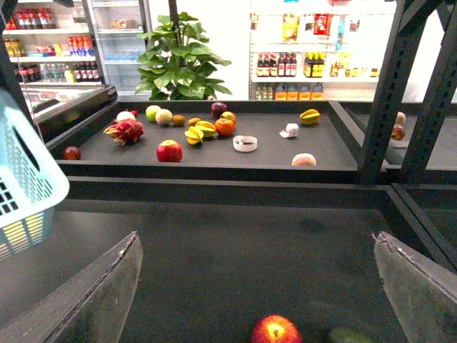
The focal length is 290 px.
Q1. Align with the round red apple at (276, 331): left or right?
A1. right

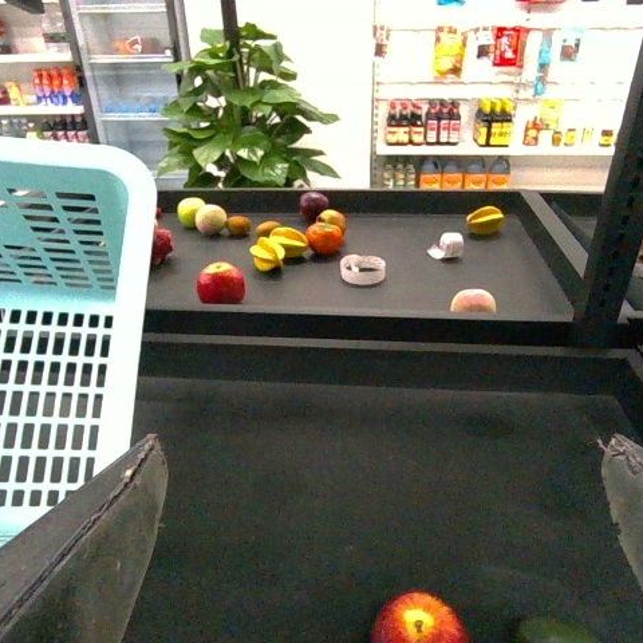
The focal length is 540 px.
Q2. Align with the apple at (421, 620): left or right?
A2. right

